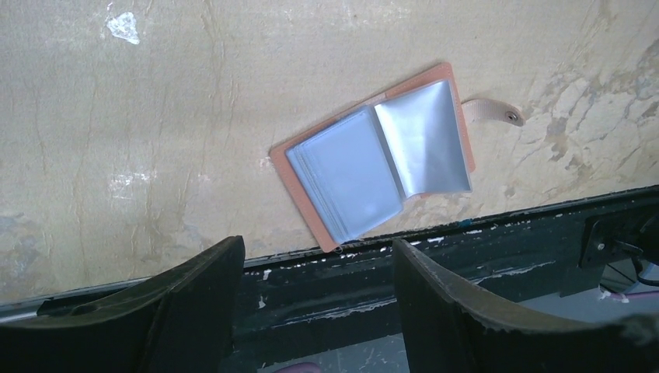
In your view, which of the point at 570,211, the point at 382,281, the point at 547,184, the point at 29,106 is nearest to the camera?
the point at 29,106

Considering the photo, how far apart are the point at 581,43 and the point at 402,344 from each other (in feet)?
1.142

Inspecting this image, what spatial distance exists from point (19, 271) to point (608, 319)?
0.688 metres

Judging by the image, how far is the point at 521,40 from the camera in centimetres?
28.1

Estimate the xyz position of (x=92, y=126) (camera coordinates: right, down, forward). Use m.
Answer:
(-0.158, -0.041, 0.215)

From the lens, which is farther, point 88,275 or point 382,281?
point 382,281

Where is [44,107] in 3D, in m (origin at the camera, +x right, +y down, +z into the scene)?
(-0.179, -0.051, 0.204)

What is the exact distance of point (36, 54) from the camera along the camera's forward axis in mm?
193

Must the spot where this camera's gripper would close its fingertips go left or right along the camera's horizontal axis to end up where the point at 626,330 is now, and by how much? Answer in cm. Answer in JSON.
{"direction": "right", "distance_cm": 3.9}

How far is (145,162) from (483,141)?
0.928 ft

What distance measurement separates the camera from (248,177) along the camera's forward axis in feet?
0.847

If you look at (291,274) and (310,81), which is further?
(291,274)

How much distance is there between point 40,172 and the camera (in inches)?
8.50

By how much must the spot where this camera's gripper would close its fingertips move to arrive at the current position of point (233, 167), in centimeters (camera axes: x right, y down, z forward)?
(-6.8, -4.1, 10.3)

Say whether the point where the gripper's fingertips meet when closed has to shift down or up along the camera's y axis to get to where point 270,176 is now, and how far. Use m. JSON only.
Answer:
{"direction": "up", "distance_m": 0.035}

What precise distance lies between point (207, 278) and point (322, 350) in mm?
274

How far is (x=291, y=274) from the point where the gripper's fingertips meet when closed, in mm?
163

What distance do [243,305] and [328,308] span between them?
81mm

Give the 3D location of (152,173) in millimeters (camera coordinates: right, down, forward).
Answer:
(-130, -11, 236)

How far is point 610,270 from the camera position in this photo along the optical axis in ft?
1.424

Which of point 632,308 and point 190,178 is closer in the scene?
point 190,178

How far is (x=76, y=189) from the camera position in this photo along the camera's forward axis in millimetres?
226

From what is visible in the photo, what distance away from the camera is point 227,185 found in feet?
0.837

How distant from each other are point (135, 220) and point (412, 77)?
0.781 ft

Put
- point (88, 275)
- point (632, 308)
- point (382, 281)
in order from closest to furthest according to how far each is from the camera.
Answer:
1. point (88, 275)
2. point (382, 281)
3. point (632, 308)

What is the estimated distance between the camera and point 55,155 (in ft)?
0.705

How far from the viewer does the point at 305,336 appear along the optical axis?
32.6cm
